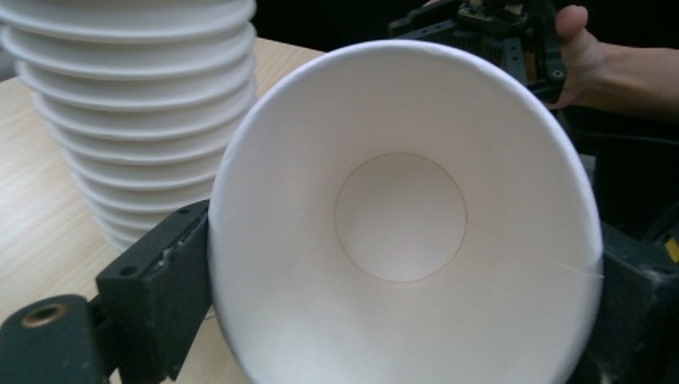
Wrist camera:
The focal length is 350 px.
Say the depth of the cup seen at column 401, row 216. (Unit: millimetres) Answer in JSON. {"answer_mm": 111}
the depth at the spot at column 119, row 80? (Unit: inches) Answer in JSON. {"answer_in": 4.6}
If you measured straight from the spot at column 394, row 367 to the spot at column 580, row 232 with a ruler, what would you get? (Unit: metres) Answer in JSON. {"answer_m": 0.054}
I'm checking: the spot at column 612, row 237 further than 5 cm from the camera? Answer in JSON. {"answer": true}
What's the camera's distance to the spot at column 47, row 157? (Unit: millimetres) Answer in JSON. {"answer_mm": 313}
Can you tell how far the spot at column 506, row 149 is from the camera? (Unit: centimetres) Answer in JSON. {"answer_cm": 8.1}
